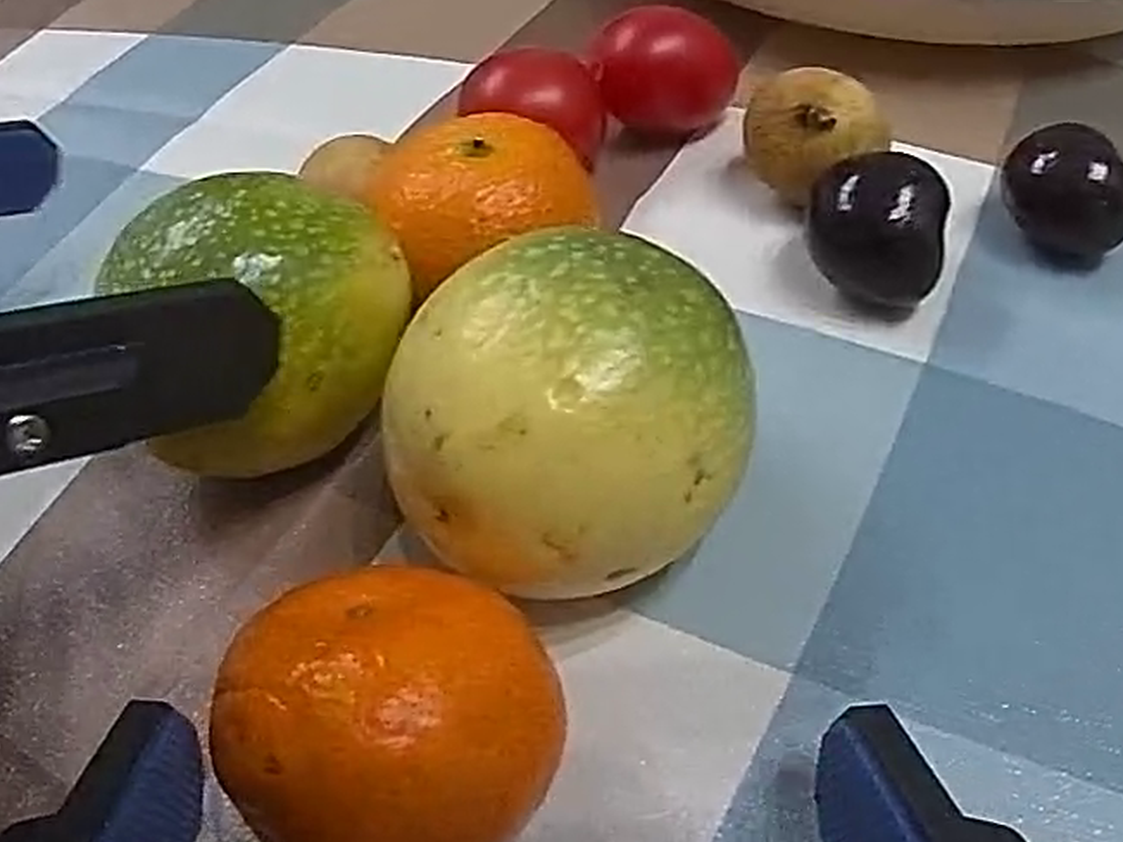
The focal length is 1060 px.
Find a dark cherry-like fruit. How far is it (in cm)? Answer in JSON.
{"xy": [882, 209], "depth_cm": 16.0}
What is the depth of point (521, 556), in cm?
12.3
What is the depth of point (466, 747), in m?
0.107
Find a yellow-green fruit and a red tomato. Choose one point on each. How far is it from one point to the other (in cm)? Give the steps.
Yellow-green fruit: at (804, 116), depth ≈ 17.5 cm
Red tomato: at (537, 85), depth ≈ 19.7 cm
Gap in the image plane ≈ 4.8 cm
Depth gap = 19.7 - 17.5 = 2.2 cm
Straight-line distance = sqrt(gap in the image plane^2 + depth gap^2) = sqrt(4.8^2 + 2.2^2) = 5.3 cm
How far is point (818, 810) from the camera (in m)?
0.111
